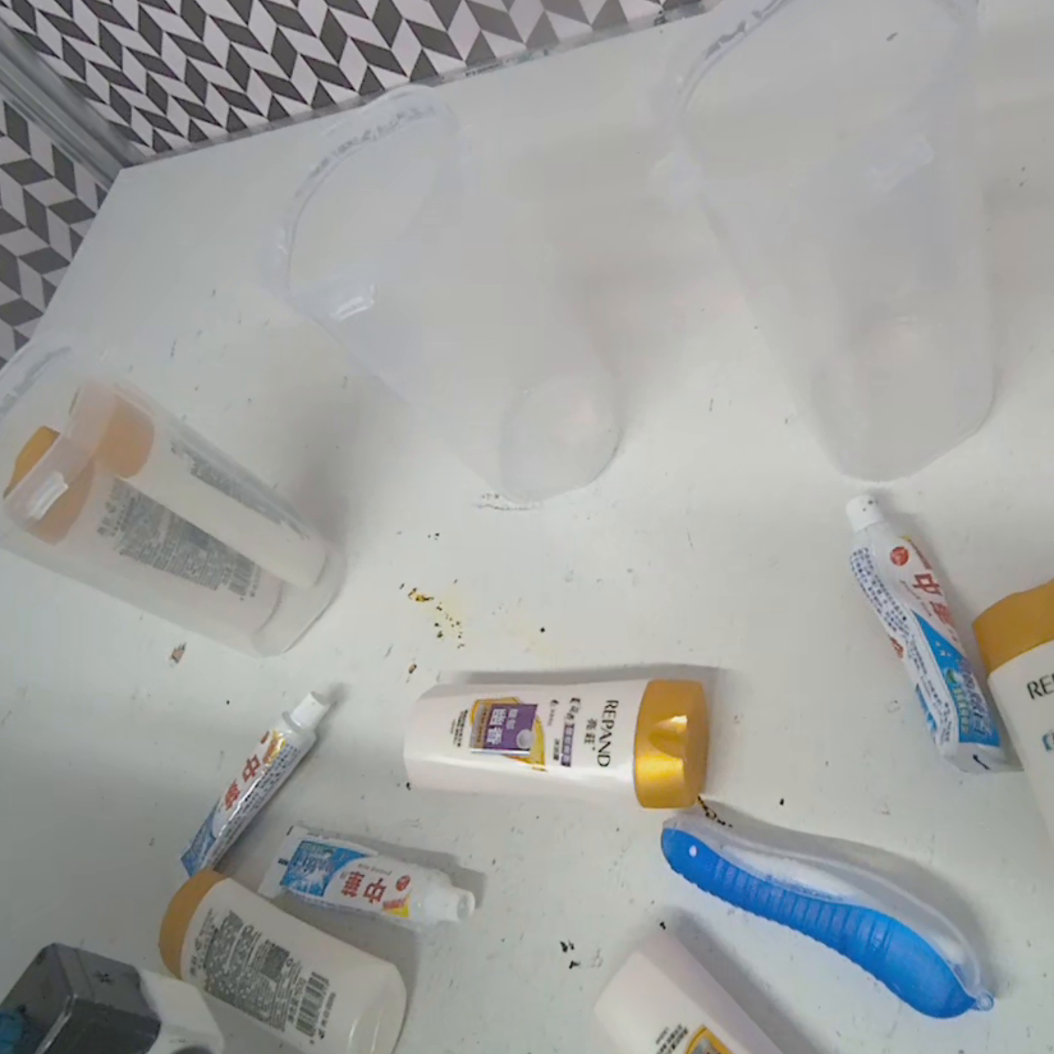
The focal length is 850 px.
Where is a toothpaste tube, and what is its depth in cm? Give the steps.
Location: (897, 574)
Opposite edges: (858, 497), (989, 771)
Size in pixels = sqrt((989 - 858)**2 + (771 - 497)**2) = 304 px
Physical size ~ 9.7 cm
Depth = focal length * physical size / size in pixels = 850 * 9.7 / 304 = 27.1 cm
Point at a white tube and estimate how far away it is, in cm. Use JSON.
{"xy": [326, 873], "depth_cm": 33.5}
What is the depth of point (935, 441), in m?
0.299
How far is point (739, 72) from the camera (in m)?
0.236
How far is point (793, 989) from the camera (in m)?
0.261
